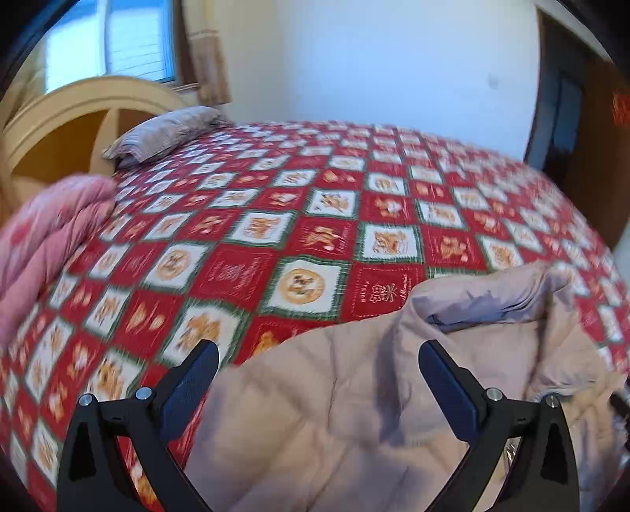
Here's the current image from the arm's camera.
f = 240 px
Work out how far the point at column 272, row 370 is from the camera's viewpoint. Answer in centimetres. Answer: From the viewpoint of this photo, the point at column 272, row 370 is 17.4 cm away.
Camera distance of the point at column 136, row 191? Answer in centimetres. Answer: The point at column 136, row 191 has a depth from the camera of 53.0 cm.
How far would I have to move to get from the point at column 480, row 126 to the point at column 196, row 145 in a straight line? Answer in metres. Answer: The direct distance between the point at column 480, row 126 and the point at column 196, row 145 works out to 1.918 m.
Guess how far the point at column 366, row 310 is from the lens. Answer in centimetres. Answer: In camera coordinates, the point at column 366, row 310 has a depth of 25.2 cm.
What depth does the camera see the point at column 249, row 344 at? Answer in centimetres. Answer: The depth of the point at column 249, row 344 is 22.8 cm.
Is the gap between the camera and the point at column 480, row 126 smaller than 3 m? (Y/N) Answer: Y
